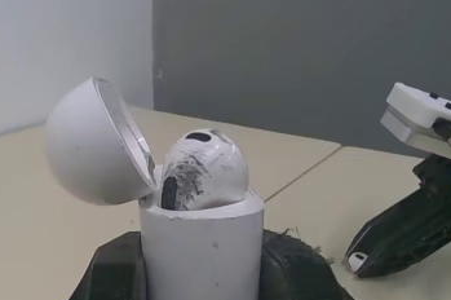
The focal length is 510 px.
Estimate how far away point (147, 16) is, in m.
0.819
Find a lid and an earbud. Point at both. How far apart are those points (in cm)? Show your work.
Lid: pixel (100, 160), depth ≈ 7.5 cm
Earbud: pixel (206, 167), depth ≈ 7.6 cm
Gap across the image ≈ 1.6 cm
Depth gap = 7.6 - 7.5 = 0.1 cm
Straight-line distance = sqrt(gap across the image^2 + depth gap^2) = sqrt(1.6^2 + 0.1^2) = 1.6 cm
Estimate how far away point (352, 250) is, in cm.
33.6
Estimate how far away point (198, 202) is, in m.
0.076
